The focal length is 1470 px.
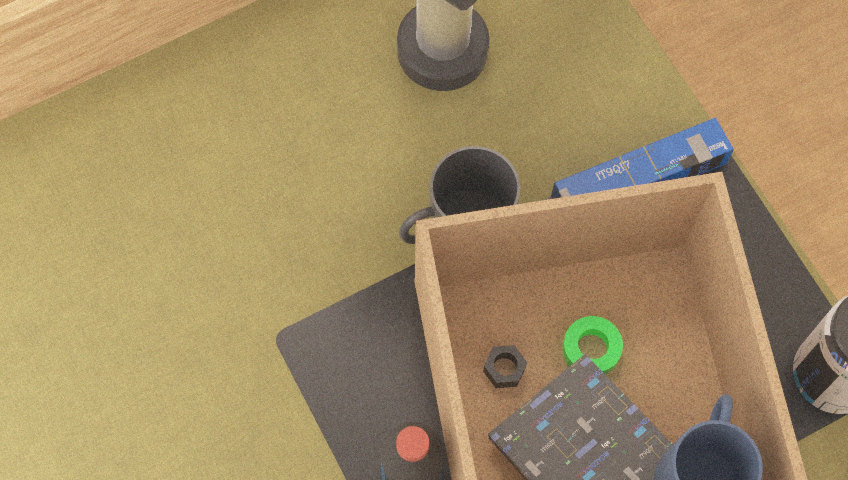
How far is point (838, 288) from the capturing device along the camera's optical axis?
255.5 centimetres

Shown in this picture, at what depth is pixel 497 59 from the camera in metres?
1.656

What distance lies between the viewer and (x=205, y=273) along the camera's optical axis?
155.8 centimetres

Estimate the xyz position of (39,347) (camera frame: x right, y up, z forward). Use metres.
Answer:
(-0.398, -0.111, 1.525)

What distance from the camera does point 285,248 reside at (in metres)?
1.569

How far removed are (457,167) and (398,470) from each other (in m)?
0.335

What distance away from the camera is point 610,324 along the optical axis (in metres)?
1.518

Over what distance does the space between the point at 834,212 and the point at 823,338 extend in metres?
1.257

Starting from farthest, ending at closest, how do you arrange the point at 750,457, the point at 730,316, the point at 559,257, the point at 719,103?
the point at 719,103, the point at 559,257, the point at 730,316, the point at 750,457

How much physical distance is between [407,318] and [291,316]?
121 millimetres

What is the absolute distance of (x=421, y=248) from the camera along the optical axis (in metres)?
1.387

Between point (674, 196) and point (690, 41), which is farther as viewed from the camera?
point (690, 41)

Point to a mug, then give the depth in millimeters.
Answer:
[712, 451], 1425 millimeters

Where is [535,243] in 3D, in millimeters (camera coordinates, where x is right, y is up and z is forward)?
(112, -4, 1483)

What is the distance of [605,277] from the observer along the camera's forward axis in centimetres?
155.7

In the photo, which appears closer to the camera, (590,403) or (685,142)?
(590,403)

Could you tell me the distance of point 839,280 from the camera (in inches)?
100.82

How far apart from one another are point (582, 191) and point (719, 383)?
24.5cm
